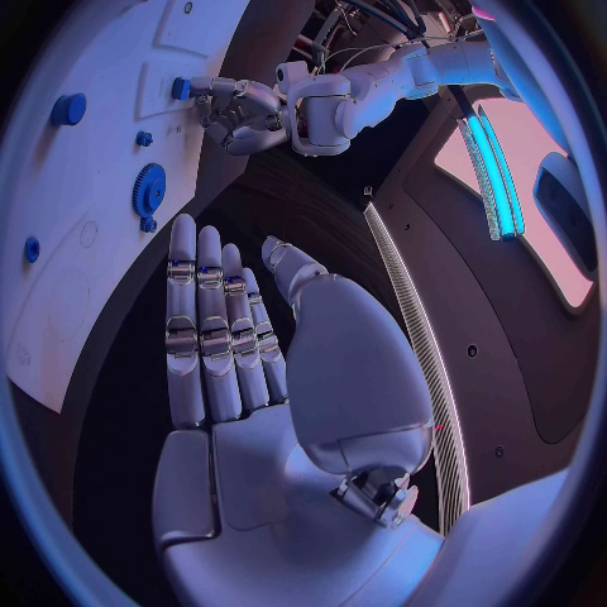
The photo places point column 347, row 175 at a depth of 2.69m.
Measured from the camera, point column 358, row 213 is 2.90m away.
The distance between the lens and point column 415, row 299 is 1.67m.
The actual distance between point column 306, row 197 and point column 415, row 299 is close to 1.58m.
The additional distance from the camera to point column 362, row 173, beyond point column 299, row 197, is 0.93m.
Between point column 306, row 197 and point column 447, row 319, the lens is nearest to point column 447, row 319.
